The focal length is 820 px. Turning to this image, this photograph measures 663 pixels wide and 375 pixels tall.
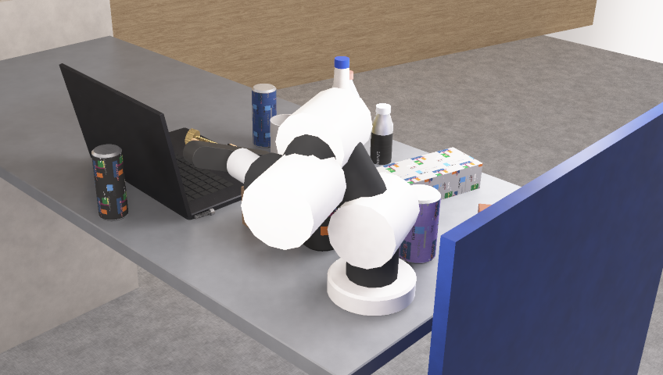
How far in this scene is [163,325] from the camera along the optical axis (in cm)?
276.8

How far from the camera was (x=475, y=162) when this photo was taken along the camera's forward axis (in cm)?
162.5

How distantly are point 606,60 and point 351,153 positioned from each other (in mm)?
4708

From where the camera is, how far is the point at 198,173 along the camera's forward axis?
65.09 inches

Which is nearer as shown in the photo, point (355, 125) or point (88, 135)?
point (355, 125)

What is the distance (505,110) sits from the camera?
461.4cm

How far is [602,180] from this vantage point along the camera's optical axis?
3.763ft

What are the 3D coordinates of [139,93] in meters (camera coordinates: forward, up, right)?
(2.092, 0.240, -0.489)

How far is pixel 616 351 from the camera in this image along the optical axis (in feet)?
4.816

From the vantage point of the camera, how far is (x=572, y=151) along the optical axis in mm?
4131

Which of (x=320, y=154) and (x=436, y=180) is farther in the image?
(x=436, y=180)

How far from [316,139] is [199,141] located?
0.614 ft

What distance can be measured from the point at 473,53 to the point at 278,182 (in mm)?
4680

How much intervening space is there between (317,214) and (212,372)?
5.263ft

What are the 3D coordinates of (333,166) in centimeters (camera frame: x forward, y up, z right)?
(115.0, 3.0, 0.3)

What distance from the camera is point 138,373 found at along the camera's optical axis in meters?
2.547
